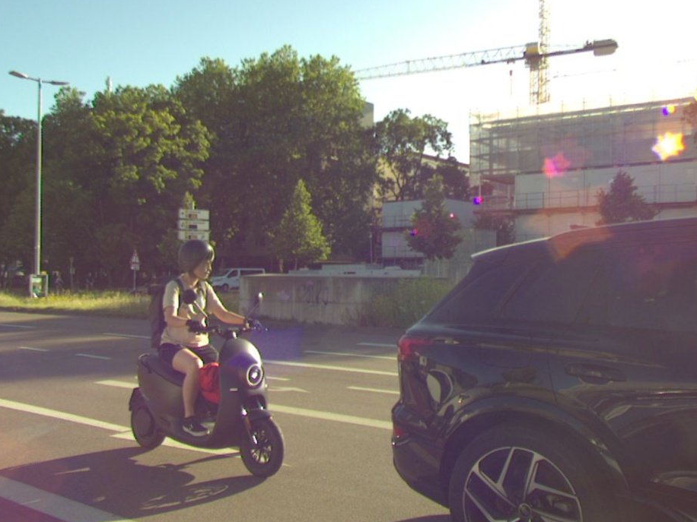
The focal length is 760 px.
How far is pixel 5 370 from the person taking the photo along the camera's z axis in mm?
11293

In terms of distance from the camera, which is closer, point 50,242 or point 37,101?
point 37,101

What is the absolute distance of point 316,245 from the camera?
40.8 metres

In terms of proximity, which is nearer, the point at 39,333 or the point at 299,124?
the point at 39,333

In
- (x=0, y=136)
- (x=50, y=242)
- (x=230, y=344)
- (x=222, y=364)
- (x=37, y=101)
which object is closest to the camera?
(x=230, y=344)

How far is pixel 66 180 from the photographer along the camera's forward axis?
2461 inches

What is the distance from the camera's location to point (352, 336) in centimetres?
1558

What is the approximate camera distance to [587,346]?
3.16 m

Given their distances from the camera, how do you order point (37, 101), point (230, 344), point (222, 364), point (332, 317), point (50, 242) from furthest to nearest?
point (50, 242) > point (37, 101) > point (332, 317) > point (222, 364) > point (230, 344)

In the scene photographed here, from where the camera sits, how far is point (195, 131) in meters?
67.6

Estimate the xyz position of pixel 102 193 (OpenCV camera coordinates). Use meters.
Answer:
(-21.01, -5.59, 64.19)

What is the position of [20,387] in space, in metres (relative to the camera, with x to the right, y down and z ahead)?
(-4.22, 1.57, 9.65)

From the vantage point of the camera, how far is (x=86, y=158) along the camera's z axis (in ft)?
198

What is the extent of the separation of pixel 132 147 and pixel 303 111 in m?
22.5

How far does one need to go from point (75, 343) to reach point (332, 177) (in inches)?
2550

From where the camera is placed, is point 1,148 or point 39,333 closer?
point 39,333

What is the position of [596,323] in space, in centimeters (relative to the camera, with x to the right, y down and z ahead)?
(108, 26, 334)

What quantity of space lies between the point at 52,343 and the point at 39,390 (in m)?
6.48

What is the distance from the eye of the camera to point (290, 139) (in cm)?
7975

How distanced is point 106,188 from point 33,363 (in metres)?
58.8

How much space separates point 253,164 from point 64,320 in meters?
53.6

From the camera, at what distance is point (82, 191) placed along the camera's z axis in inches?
2648

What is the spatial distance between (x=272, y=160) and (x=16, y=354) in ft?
197
